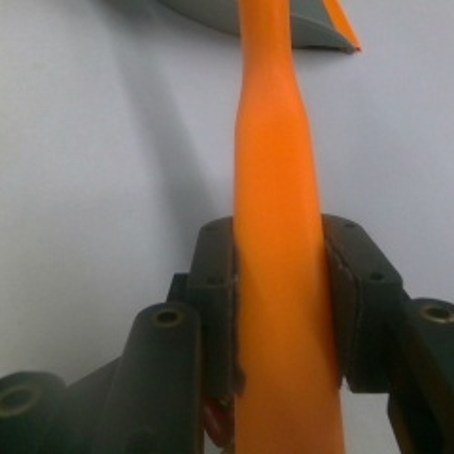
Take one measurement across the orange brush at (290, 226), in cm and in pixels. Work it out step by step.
Actual size ≈ 2.0 cm
Opposite edges: (233, 227), (322, 226)
Size in pixels = √((322 - 233)² + (227 - 226)²) = 89 px
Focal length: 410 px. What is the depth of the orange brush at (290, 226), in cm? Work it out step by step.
Distance = focal length · actual size / size in pixels = 410 · 2.0 / 89 = 9.2 cm
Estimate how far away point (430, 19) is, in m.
0.273
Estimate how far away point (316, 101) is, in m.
0.217
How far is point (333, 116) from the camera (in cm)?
21.4
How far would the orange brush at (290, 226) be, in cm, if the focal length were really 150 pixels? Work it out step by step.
Distance = focal length · actual size / size in pixels = 150 · 2.0 / 89 = 3.4 cm
